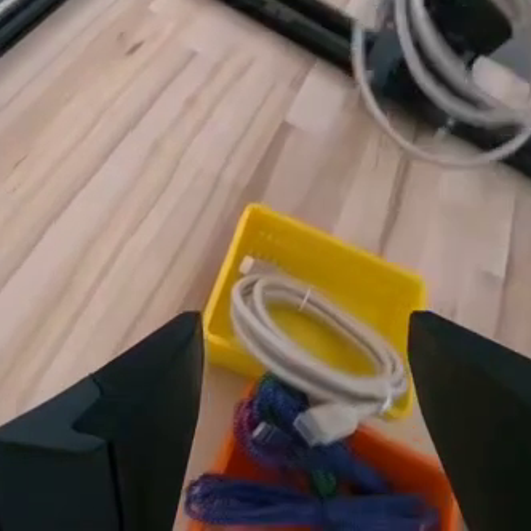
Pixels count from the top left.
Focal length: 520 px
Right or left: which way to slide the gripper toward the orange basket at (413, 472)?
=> Looks like right.
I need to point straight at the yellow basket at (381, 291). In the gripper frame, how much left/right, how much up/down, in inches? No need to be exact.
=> Move 3 inches to the right and 5 inches down.
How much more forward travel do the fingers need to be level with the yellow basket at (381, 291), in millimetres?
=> It's 277 millimetres.
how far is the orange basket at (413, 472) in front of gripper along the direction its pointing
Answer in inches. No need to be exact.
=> Roughly 7 inches.
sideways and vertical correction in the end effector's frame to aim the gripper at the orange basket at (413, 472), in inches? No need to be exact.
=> Aligning the claw with the orange basket at (413, 472) in the gripper's own frame takes 3 inches to the right and 8 inches down.
